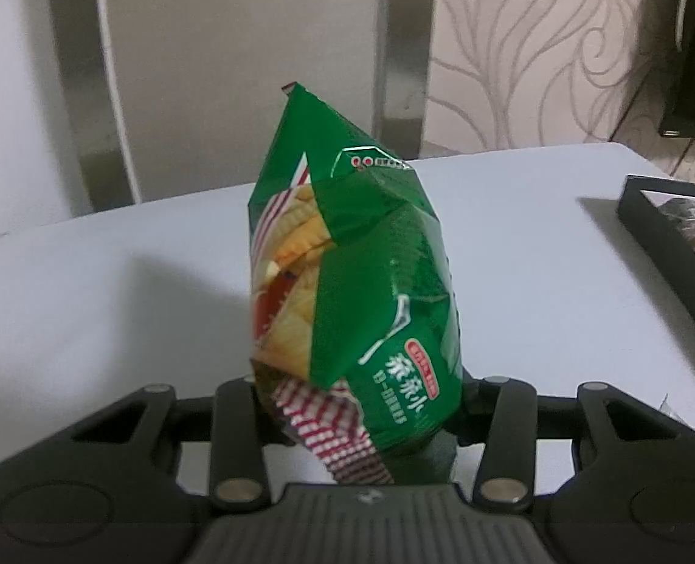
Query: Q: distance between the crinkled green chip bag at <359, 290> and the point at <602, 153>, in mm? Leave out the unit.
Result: 533
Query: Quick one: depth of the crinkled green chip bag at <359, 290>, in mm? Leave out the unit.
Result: 87
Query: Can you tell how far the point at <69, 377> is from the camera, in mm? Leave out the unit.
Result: 224
